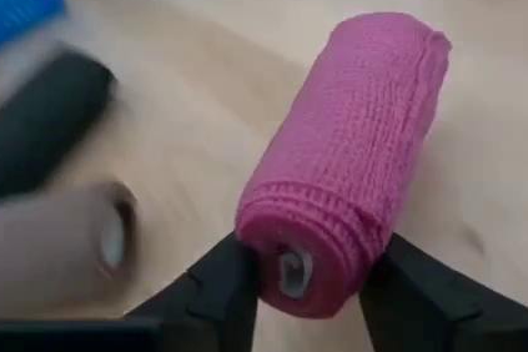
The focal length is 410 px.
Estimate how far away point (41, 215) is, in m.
0.149
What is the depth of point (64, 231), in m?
0.142
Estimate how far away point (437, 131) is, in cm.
17.3
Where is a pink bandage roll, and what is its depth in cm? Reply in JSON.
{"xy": [348, 156], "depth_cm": 8.9}
